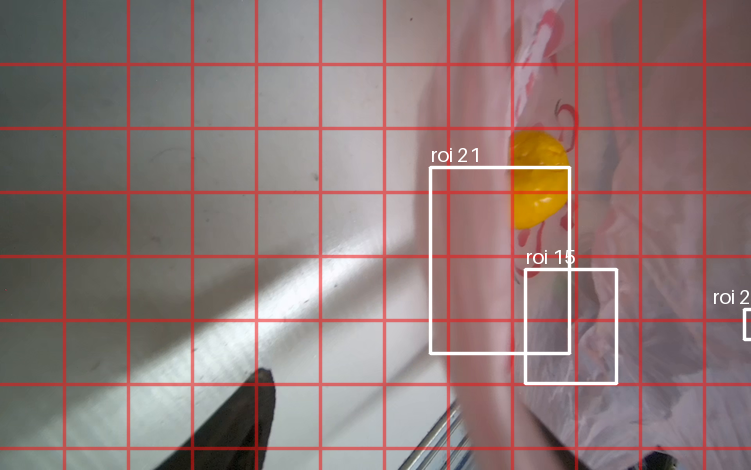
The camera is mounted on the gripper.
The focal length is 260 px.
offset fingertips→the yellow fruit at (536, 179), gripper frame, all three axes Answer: Shift 11.3 centimetres right, 3.9 centimetres up and 11.2 centimetres forward.
